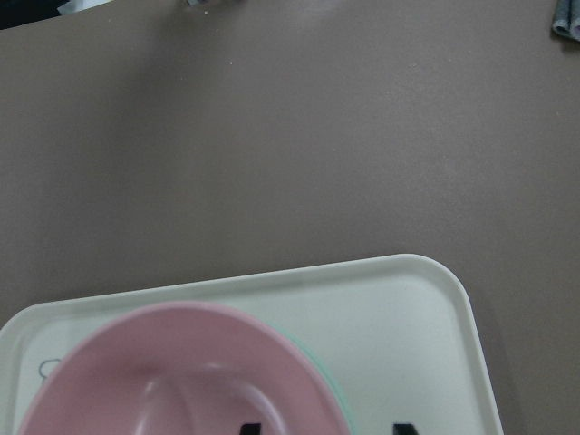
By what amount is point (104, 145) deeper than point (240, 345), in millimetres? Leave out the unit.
118
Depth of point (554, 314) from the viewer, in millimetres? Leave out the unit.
248
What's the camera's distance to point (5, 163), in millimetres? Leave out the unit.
347
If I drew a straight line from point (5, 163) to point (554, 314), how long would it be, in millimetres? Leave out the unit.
418
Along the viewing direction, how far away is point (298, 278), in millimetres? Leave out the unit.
274
